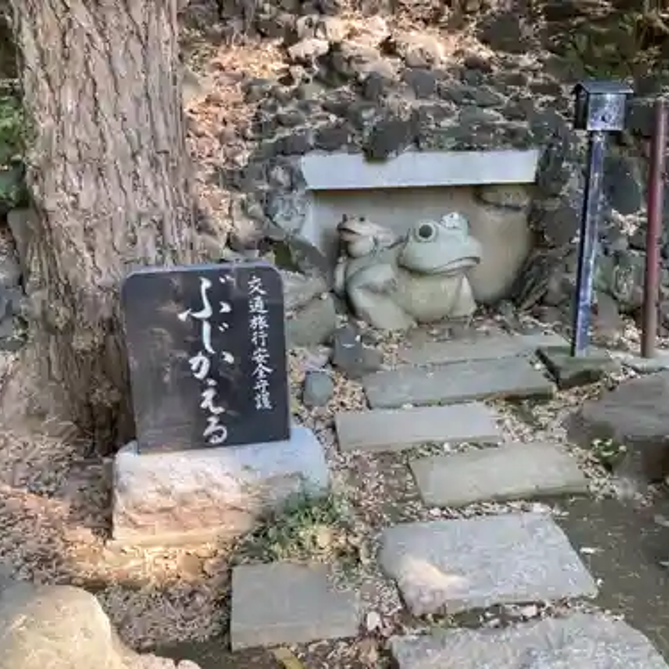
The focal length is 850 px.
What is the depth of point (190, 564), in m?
2.709
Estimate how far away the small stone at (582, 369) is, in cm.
387.3
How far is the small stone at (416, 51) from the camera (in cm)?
475.4
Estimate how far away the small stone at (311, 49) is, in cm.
462.9
